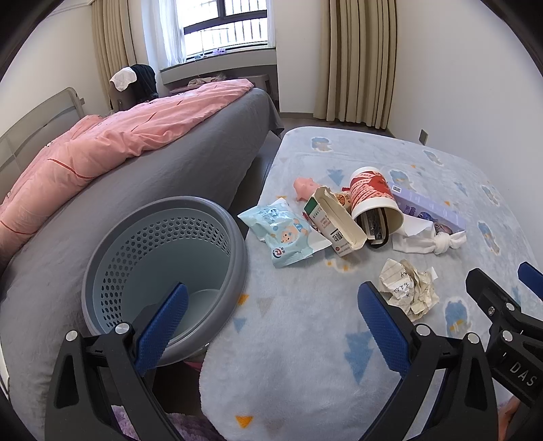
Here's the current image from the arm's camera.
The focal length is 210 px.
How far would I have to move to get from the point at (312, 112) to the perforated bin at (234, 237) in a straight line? ~199.3 centimetres
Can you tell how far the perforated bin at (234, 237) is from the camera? ~25.3 centimetres
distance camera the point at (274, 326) ~19.8 centimetres
